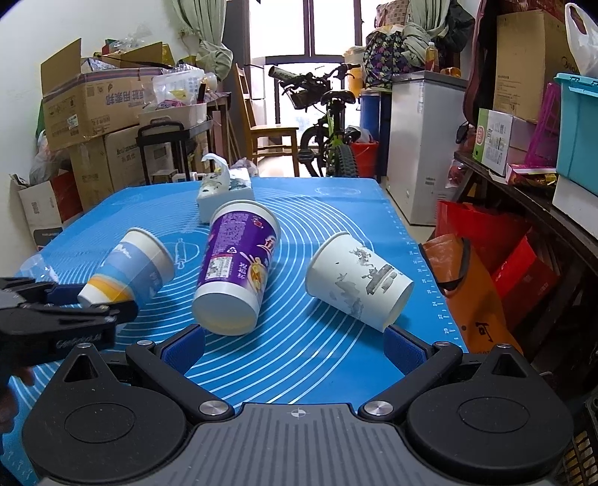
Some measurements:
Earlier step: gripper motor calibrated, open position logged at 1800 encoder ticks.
<question>Figure out the depth difference between point (445, 130) and the closer point (89, 348)
Measure in inches. No need to be exact. Number only.</question>
<answer>40</answer>
<question>Compute the depth of the purple cup located at (237, 269) in camera coordinates. Measure in inches. No need to be exact. Number only.</question>
<answer>9</answer>
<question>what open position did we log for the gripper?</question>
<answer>1800 encoder ticks</answer>
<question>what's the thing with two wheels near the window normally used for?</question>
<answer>Riding around</answer>
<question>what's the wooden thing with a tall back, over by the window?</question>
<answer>A chair</answer>
<question>How far does the camera sit from the white printed cup located at (355, 282)? Measure in inches. No need to be exact. Number only.</question>
<answer>9</answer>
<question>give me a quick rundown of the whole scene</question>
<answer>Three paper cups lie tipped over on a blue mat with white curved lines, with a tissue pack behind them and black gripper parts in the foreground. The room behind is cluttered, with cardboard boxes on the left, a bike and chair by the window, and a white freezer and a loaded shelf on the right.</answer>
